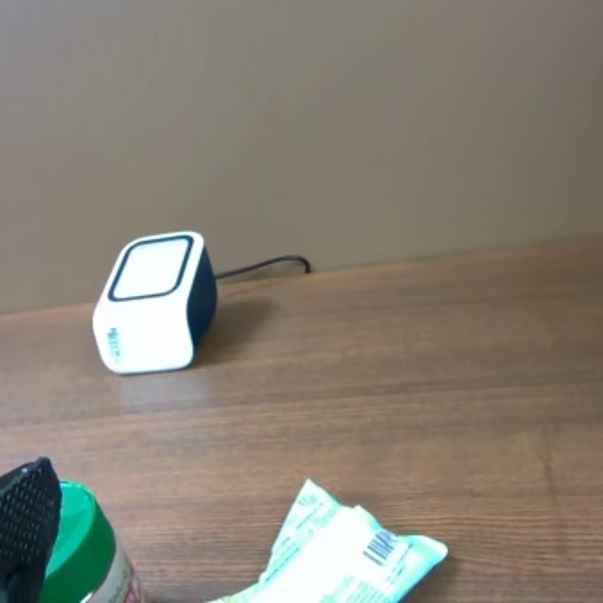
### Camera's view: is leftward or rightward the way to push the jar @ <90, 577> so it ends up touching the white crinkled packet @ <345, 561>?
rightward

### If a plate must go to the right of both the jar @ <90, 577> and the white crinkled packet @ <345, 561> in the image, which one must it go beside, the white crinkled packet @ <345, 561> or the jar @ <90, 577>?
the white crinkled packet

